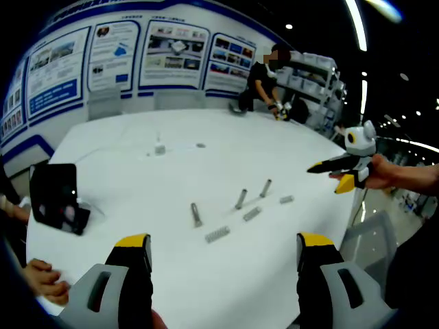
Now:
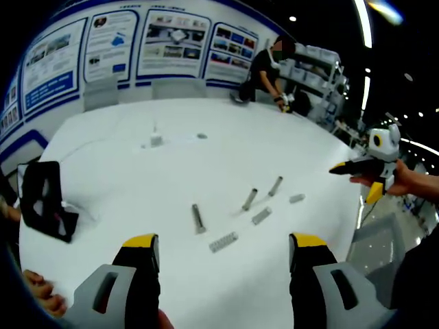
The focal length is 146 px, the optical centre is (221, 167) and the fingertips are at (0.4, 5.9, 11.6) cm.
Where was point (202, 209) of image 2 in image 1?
[199, 207]
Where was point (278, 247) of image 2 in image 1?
[267, 241]
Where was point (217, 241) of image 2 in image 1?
[211, 233]
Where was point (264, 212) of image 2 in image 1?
[254, 210]
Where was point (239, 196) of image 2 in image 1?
[233, 197]
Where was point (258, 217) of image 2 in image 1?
[249, 215]
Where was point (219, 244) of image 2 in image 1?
[213, 236]
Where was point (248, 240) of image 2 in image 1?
[240, 234]
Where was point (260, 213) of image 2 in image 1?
[251, 211]
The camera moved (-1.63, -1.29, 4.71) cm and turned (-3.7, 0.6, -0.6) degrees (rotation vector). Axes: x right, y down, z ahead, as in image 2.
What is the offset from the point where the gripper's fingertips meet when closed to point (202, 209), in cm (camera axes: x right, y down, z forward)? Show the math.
Same point in image 1: (199, 207)
Lens distortion: small
Without the rotation = (199, 207) rotated by (3.7, -0.6, 0.6) degrees = (197, 197)
Disparity in y = 197 - 209 = -12 px
Pixels from centre = 197 - 167 = 30 px
Depth = (focal length × move down - pixels from centre × move ahead) / disparity = (146 × (-1.29) - 30 × 4.71) / (-12) = (-188.34 - 141.3) / (-12) = -329.64 / (-12) = 27.5 cm
Right of the camera ≈ -3.8 cm
Down from the camera ≈ 8.2 cm
From the fingertips = (right, down, depth) - fingertips = (-3.8, 8.2, 27.5) - (0.4, 5.9, 11.6) = (-4.2, 2.3, 15.9) cm
Between the fingers? no
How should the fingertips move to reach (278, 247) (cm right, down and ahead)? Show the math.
Same point in image 1: (267, 241)
Lens distortion: too large to triangulate
Depth ≈ 23.8 cm
Right of the camera ≈ 10.9 cm
Down from the camera ≈ 15.4 cm
From the fingertips = (right, down, depth) - fingertips = (10.9, 15.4, 23.8) - (0.4, 5.9, 11.6) = (10.5, 9.5, 12.2) cm
Between the fingers? no
